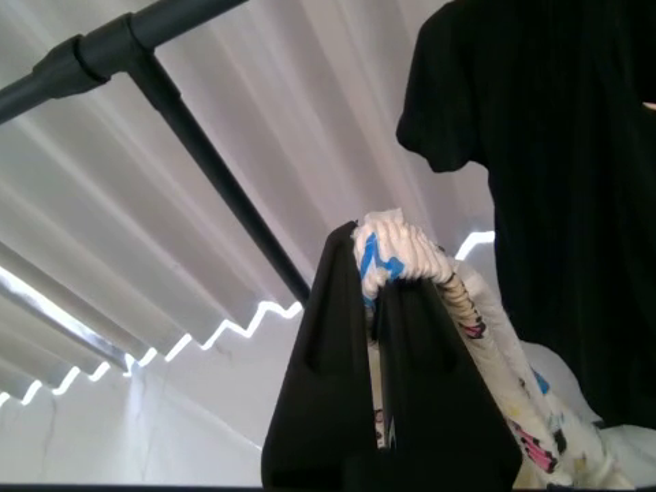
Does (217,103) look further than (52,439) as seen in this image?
No

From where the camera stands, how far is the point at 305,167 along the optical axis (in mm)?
1153

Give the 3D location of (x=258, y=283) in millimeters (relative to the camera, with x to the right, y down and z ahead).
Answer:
(-225, 124, 1450)

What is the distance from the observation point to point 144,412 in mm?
1555

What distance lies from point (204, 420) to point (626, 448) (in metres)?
1.173

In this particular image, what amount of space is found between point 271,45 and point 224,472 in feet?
3.854

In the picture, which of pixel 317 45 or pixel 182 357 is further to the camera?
pixel 182 357

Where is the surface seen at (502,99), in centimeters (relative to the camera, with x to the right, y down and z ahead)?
(15.5, -13.1, 39.7)

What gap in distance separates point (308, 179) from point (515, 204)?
75.4 centimetres

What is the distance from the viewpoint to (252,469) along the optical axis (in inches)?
50.23

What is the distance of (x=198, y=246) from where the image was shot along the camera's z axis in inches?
52.57

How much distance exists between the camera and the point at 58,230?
4.047 feet

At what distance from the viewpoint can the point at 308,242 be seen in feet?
4.371

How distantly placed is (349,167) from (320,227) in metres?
0.226

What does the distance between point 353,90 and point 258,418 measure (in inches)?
39.24

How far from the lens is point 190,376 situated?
5.155ft

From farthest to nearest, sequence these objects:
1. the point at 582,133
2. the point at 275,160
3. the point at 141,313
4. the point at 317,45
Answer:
the point at 141,313 > the point at 275,160 > the point at 317,45 > the point at 582,133

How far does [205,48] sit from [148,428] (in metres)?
1.250

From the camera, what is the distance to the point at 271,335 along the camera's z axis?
153.4 cm

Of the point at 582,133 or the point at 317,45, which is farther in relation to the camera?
the point at 317,45

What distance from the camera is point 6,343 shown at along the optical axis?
1.597 metres

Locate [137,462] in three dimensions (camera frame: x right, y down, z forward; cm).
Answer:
(-62.9, 71.6, 144.7)

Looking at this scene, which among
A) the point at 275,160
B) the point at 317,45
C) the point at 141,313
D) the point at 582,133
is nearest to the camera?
the point at 582,133
